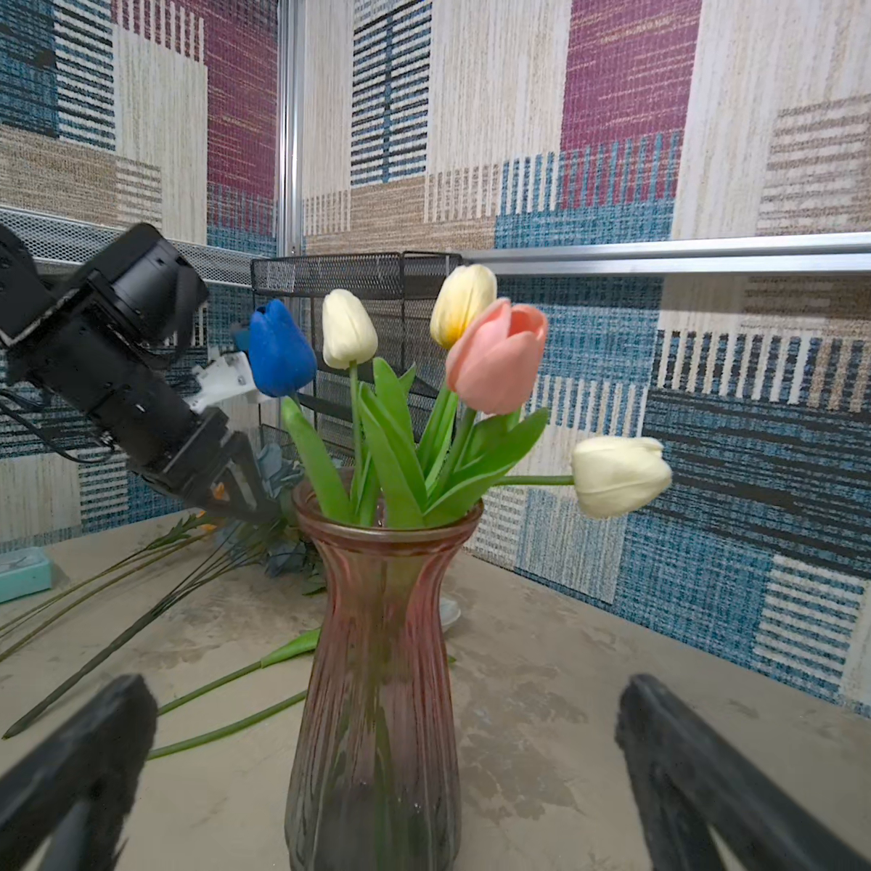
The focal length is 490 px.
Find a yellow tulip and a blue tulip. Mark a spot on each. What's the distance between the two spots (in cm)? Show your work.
Yellow tulip: pixel (467, 288), depth ≈ 26.0 cm
Blue tulip: pixel (279, 349), depth ≈ 24.8 cm
Difference across the image ≈ 10.3 cm
Depth difference = 26.0 − 24.8 = 1.2 cm
Total distance = √(difference across the image² + depth difference²) = √(10.3² + 1.2²) = 10.4 cm
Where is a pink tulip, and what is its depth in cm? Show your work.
Position in the image: (496, 355)
Opposite edges: (455, 344), (538, 368)
Span in pixels = √((538 − 455)² + (368 − 344)²) = 86 px
Actual span ≈ 3.1 cm
Distance from the camera = focal length × actual span ÷ span in pixels = 490 × 3.1 ÷ 86 = 17.7 cm
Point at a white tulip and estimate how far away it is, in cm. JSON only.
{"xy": [622, 473], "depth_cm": 22.0}
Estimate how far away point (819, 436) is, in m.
0.473
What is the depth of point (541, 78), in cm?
59.2
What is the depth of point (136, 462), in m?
0.376
